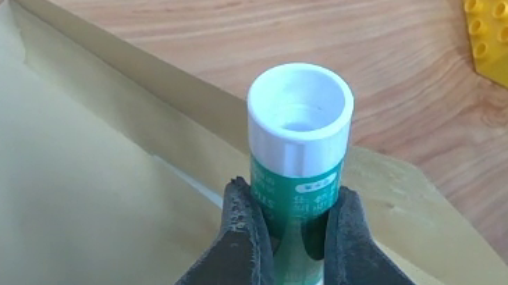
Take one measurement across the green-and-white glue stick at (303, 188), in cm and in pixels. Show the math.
Real size ≈ 1.8 cm
Opposite edges: (251, 188), (338, 188)
Apparent size = 338 − 251 = 87 px
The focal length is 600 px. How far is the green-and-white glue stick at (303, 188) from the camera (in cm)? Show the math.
Distance = focal length × real size / apparent size = 600 × 1.8 / 87 = 12.4 cm
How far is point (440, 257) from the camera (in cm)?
22.1
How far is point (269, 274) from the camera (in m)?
0.09
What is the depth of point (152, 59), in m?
0.19
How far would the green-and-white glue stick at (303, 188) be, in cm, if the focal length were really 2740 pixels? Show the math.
Distance = focal length × real size / apparent size = 2740 × 1.8 / 87 = 56.7 cm
